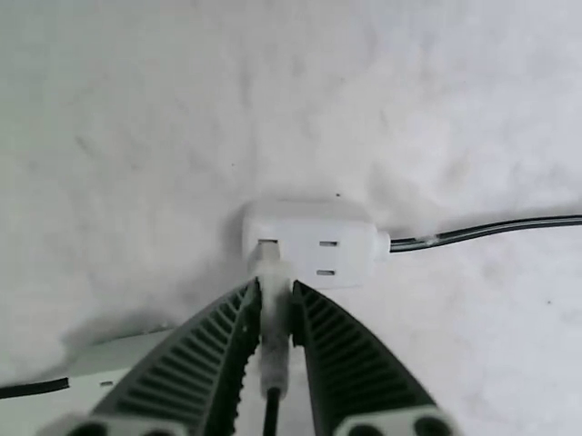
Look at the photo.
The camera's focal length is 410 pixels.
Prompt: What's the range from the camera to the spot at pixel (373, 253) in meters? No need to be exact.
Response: Estimated at 0.15m.

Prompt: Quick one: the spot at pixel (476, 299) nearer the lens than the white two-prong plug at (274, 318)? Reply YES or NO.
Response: NO

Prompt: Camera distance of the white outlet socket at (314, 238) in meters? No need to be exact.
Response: Approximately 0.15m.

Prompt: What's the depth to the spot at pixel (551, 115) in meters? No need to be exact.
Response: The spot at pixel (551, 115) sits about 0.13m away.

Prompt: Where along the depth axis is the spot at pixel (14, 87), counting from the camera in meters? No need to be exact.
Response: That's 0.14m.

